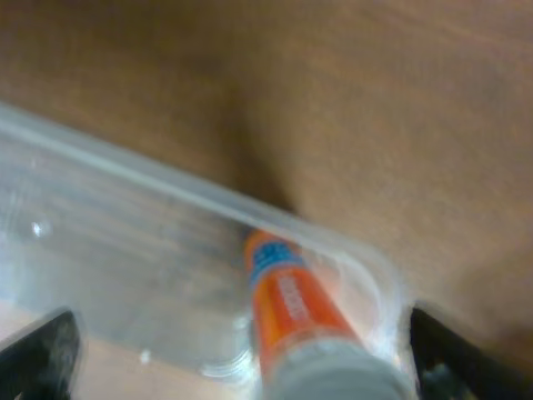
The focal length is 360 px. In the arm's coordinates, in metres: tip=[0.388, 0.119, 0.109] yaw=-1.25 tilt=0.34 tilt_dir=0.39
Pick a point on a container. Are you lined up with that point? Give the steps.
Container: pixel (34, 221)
Spot straight below the gripper: (233, 241)
Offset right in the image ≈ -0.119 m
Offset up in the image ≈ 0.010 m
Image right, in the arm's axes = (cos(yaw), sin(yaw)) = (cos(-1.25), sin(-1.25)) = (0.315, -0.949)
Image up, in the arm's axes = (-sin(yaw), cos(yaw)) = (0.949, 0.315)
Move = offset right * image right + offset up * image up = -0.119 * (0.315, -0.949) + 0.010 * (0.949, 0.315) = (-0.028, 0.116) m
New position = tip + move = (0.388, 0.119) + (-0.028, 0.116) = (0.360, 0.235) m
Distance to move = sqrt((-0.028)^2 + 0.116^2) = 0.119 m
Lined up (within 0.02 m)? 0.119 >= 0.02, so no
